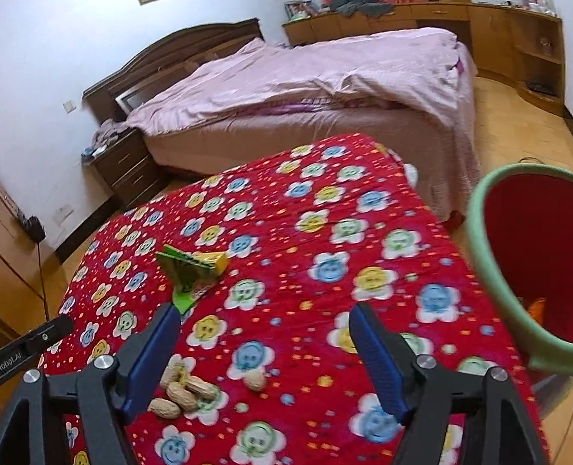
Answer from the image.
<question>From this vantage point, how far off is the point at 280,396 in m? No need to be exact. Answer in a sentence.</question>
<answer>It's about 0.2 m away.</answer>
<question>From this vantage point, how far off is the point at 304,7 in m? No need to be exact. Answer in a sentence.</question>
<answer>It's about 2.7 m away.</answer>
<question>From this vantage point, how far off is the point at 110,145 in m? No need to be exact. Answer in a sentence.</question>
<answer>It's about 1.6 m away.</answer>
